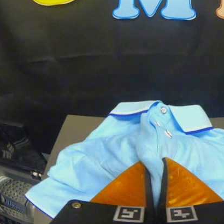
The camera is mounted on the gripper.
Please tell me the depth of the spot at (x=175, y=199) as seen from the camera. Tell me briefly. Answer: Somewhere near 0.084 m.
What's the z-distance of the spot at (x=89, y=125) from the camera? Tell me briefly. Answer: I'd estimate 0.353 m.
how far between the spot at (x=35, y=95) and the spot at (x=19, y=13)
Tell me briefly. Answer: 0.449 m
